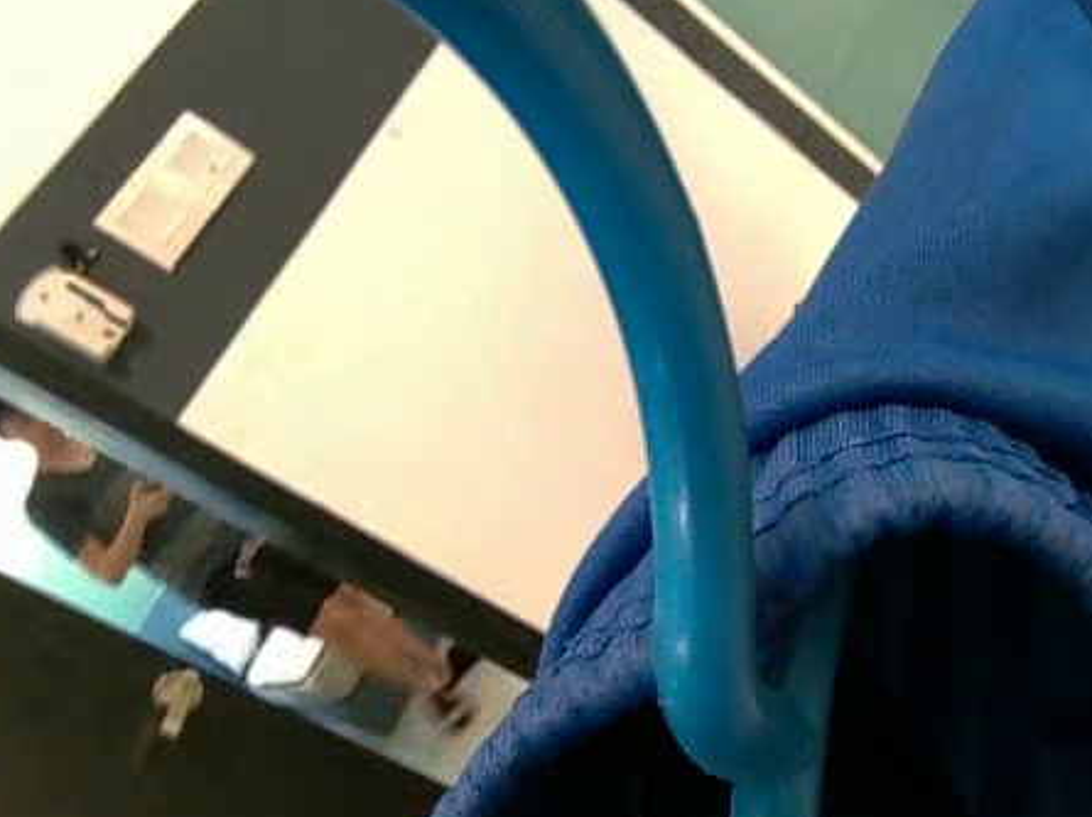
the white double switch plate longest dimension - 15.3 centimeters.
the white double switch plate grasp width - 8.0 centimeters.
